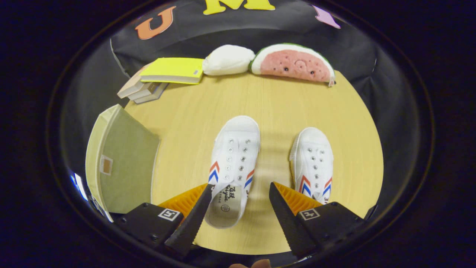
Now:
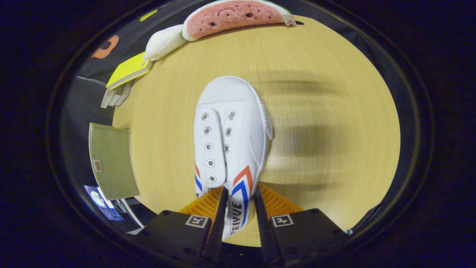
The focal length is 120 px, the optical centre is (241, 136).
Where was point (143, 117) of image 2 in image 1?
[193, 131]
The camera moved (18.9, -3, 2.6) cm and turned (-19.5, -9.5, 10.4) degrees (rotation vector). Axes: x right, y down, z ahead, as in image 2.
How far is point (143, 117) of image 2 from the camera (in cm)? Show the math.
In image 1: (193, 131)
Lens distortion: too large to triangulate
Depth by eye ≈ 23.9 cm
